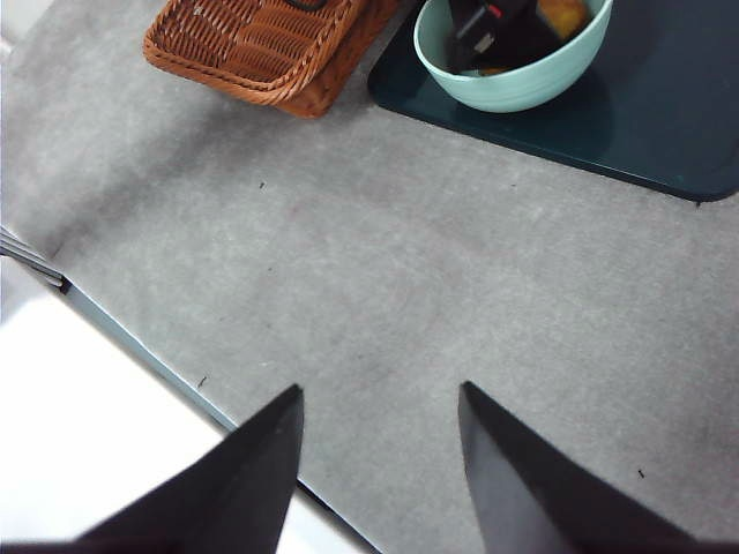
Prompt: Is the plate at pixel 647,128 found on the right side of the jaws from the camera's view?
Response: Yes.

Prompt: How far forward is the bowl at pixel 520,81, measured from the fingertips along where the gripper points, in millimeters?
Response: The bowl at pixel 520,81: 199mm.

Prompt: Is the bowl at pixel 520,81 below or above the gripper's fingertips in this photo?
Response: In the photo, the bowl at pixel 520,81 is above the gripper's fingertips.

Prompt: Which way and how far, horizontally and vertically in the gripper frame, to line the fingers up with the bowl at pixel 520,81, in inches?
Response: It's 3.0in to the right and 2.7in up in the gripper's frame.

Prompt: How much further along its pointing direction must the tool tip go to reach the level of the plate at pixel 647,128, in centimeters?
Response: Close to 22.1cm.

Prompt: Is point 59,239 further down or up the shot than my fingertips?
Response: In the shot, point 59,239 appears further up.

